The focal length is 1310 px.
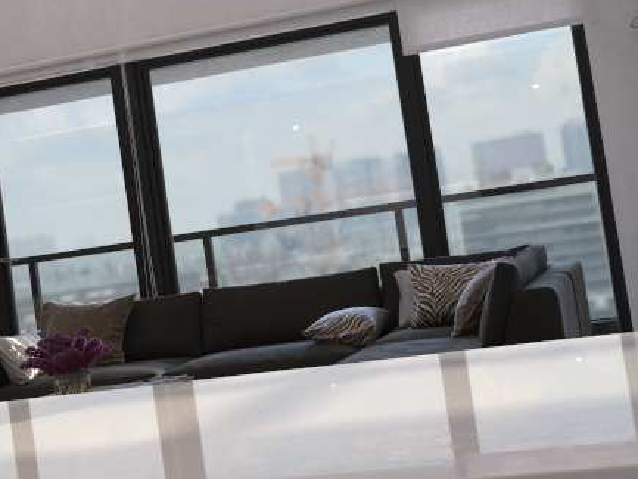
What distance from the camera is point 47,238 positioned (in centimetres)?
777

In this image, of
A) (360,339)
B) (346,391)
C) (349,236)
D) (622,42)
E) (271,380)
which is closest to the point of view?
(346,391)

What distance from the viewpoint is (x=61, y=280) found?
7754 mm

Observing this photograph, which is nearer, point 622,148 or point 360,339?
point 360,339

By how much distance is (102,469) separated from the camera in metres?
1.09

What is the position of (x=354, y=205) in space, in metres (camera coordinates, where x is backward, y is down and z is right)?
(-7.32, -0.19, 0.19)

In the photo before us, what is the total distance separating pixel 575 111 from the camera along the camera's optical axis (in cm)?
703

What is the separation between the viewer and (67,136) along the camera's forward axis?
7717mm

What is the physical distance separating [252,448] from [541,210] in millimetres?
6131

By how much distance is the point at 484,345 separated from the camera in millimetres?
4901

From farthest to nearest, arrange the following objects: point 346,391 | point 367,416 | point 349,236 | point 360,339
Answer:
1. point 349,236
2. point 360,339
3. point 346,391
4. point 367,416

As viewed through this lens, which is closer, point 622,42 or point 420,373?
point 420,373

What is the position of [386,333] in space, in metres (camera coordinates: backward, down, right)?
(-6.78, 0.48, 0.34)

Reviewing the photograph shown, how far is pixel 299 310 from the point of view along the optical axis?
6.78 metres

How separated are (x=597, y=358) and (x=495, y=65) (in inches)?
231

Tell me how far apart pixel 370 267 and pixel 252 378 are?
5.11 m

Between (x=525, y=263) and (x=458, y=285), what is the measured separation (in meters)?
1.08

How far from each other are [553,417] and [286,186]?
639 centimetres

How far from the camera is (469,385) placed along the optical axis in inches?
52.0

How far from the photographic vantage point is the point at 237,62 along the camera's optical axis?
293 inches

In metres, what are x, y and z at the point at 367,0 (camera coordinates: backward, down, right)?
(-7.13, -1.31, 0.27)

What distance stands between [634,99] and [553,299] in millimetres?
2384

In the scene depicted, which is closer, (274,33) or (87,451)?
(87,451)
